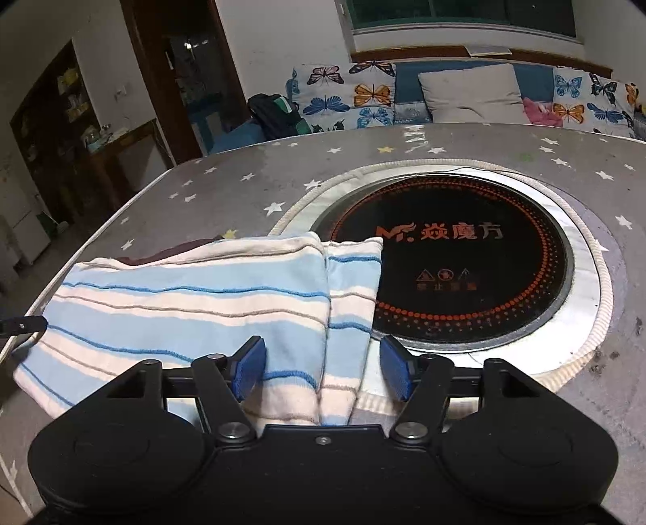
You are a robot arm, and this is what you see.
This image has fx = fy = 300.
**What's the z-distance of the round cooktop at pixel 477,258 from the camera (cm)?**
About 20.5 centimeters.

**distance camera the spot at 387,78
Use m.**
About 1.426 meters.

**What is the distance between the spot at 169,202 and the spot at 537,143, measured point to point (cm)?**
About 59.2 centimeters.

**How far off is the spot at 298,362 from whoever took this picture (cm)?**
About 15.4 centimeters.

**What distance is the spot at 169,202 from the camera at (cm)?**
About 44.8 centimeters.

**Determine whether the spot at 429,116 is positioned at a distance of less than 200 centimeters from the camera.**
Yes.

